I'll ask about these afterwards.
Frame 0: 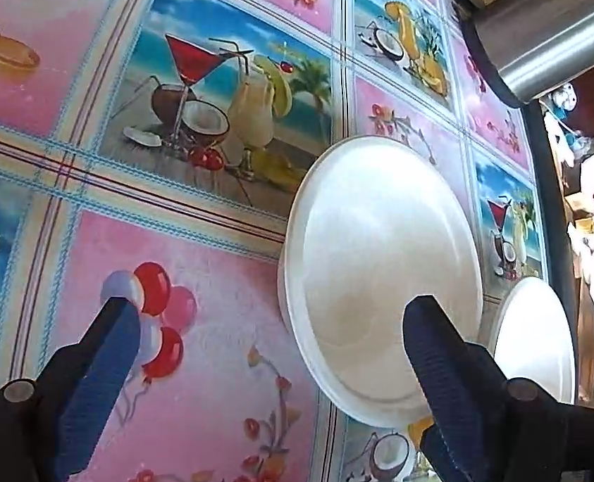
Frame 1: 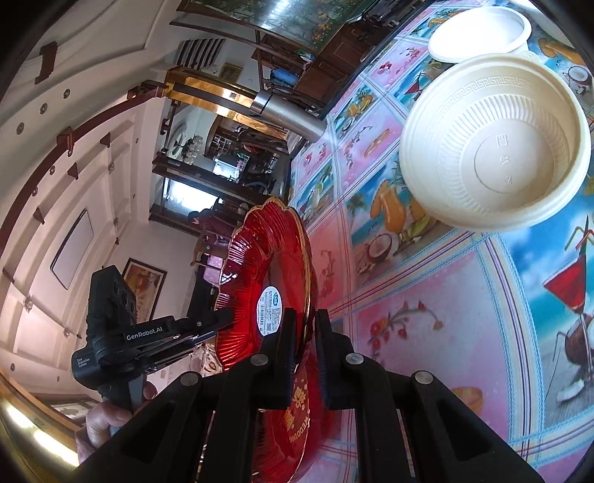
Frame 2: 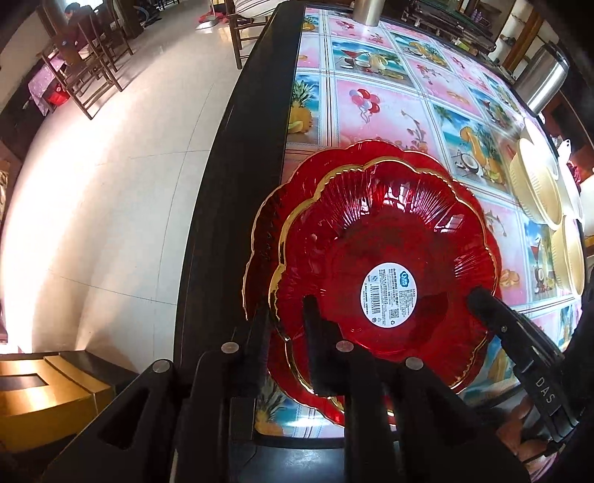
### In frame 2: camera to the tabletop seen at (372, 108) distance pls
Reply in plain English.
Roughly 22.7 centimetres.

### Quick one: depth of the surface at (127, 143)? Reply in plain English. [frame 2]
I'd estimate 117.8 centimetres.

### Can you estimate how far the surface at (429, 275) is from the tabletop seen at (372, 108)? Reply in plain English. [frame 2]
approx 20.2 centimetres

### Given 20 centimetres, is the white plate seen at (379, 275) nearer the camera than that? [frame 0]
Nope.

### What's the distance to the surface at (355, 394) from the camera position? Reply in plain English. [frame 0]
That's 16.5 centimetres.

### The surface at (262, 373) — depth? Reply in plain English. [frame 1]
Depth: 7.2 centimetres.

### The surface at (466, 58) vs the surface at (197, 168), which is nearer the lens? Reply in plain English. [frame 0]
The surface at (197, 168) sits closer.

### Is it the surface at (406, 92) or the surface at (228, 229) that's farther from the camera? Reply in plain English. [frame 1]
The farther one is the surface at (228, 229).

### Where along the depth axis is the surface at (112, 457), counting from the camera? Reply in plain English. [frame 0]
Around 14.4 centimetres.

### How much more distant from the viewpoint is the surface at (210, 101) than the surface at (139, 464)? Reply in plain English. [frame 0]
6.0 centimetres behind.

